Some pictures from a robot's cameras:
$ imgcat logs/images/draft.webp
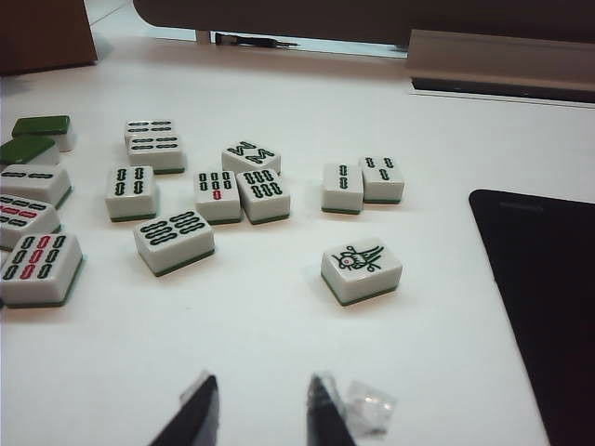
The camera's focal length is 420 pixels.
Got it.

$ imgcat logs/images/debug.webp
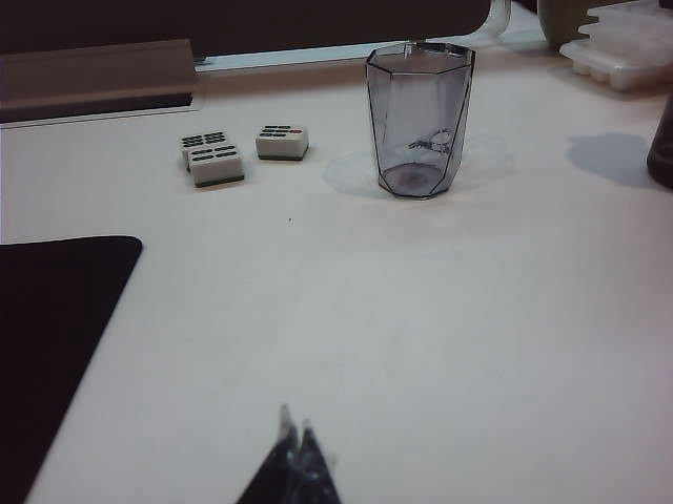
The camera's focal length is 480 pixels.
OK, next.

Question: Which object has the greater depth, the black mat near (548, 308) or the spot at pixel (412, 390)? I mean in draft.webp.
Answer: The black mat near (548, 308)

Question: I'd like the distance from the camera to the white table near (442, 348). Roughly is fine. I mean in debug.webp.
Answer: Roughly 0.26 m

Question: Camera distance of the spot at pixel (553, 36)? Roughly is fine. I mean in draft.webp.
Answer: Roughly 0.65 m

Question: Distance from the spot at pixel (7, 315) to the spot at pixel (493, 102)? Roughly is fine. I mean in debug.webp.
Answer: Roughly 0.50 m

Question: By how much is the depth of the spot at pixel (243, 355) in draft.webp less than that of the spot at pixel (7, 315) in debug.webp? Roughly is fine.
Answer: 0.06 m

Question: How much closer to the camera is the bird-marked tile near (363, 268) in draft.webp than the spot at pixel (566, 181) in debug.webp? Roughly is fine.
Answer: 0.14 m

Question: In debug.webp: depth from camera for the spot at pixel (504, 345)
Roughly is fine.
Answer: Roughly 0.26 m

